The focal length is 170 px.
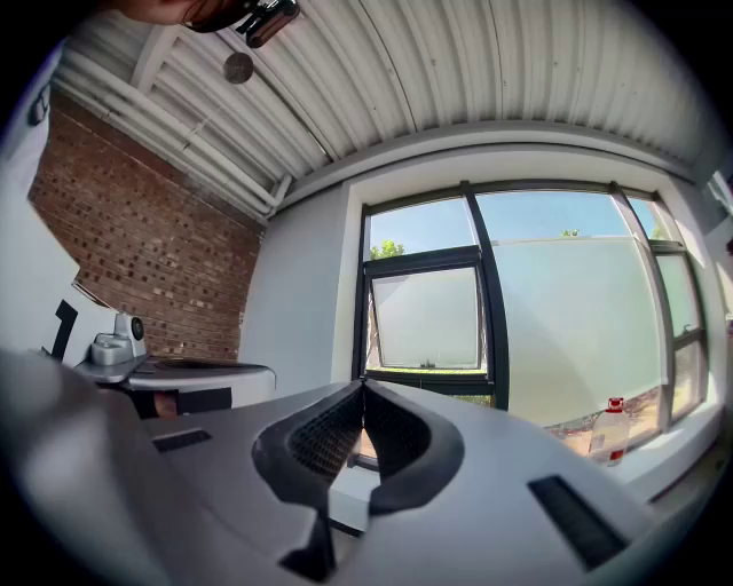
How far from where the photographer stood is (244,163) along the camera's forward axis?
1259mm

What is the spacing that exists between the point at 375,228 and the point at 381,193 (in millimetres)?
327

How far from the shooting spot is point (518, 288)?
928 millimetres

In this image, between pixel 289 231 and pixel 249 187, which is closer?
pixel 249 187

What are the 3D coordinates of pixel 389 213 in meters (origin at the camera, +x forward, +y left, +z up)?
(1.576, -0.230, 0.794)

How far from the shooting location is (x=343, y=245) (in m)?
1.177

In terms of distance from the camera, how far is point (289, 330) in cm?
117.2

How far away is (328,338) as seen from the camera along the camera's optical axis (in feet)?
3.296

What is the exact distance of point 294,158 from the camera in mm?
1345

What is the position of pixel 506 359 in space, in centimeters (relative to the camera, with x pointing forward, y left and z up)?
(77.8, -78.3, -35.9)

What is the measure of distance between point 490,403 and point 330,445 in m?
1.214

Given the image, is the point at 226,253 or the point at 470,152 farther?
the point at 226,253

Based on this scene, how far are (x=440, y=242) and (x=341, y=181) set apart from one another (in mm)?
1063

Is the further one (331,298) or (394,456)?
(331,298)

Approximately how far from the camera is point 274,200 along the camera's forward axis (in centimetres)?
141.7

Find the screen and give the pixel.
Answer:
[573, 333]

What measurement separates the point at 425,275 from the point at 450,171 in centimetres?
88.9

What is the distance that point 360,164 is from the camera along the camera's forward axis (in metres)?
1.261
